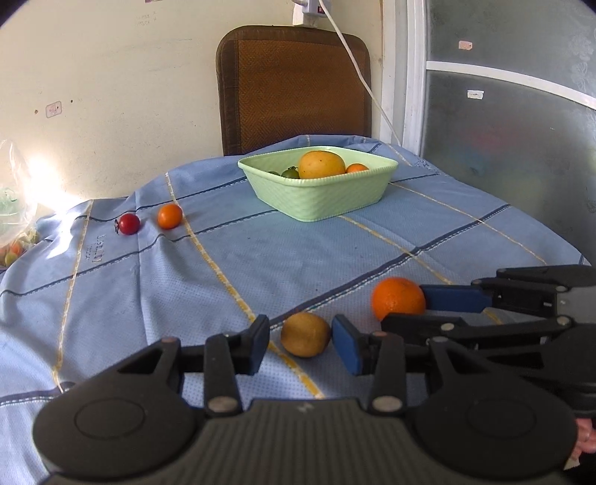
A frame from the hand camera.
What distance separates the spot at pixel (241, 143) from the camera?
About 0.499 m
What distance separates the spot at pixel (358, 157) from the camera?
About 0.390 m
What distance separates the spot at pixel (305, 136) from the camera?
About 0.546 m
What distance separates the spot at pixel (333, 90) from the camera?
About 0.537 m
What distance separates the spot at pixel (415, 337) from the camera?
About 0.140 m
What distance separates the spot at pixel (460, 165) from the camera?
About 0.550 m
